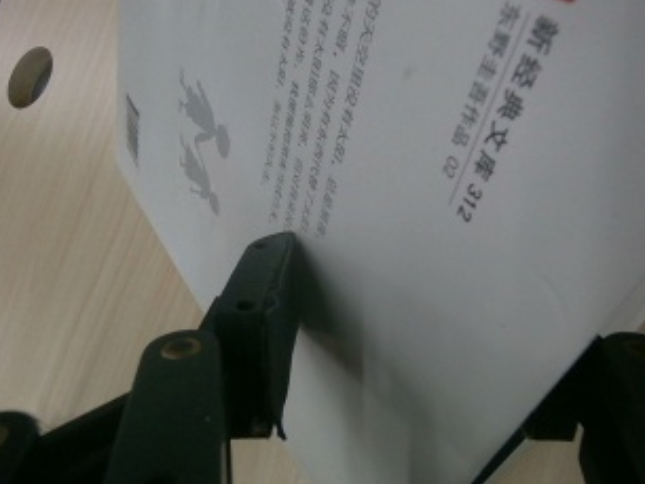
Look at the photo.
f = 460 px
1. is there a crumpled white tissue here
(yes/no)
No.
2. how far is it the cover seen at [483, 146] to the spot at [434, 301]
(Unit: cm) Roughly is fine.
3 cm.
